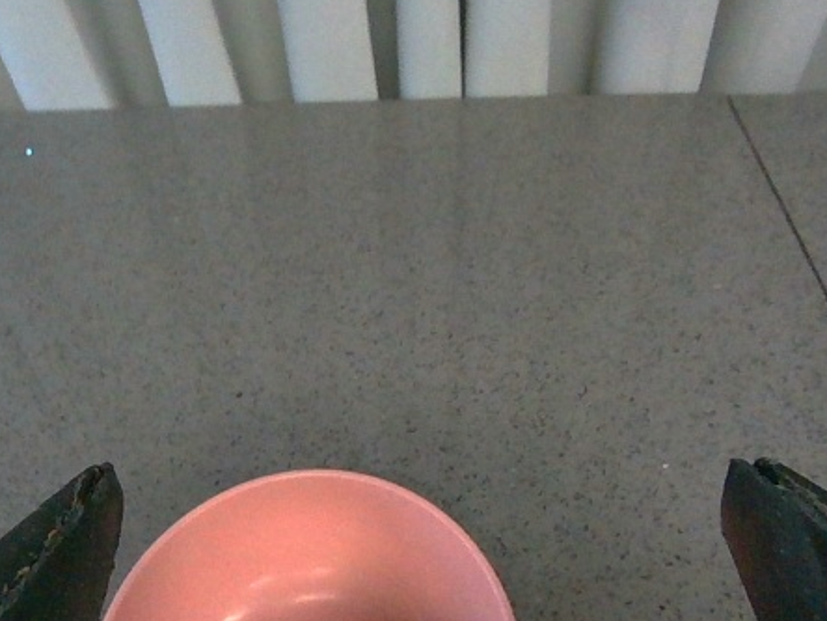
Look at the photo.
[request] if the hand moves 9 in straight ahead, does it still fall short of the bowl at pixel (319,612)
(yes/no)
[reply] No.
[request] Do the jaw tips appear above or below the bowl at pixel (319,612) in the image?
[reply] Above.
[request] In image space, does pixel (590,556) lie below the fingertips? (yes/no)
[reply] Yes.
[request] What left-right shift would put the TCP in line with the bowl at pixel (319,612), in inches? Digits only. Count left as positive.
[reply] 0.6
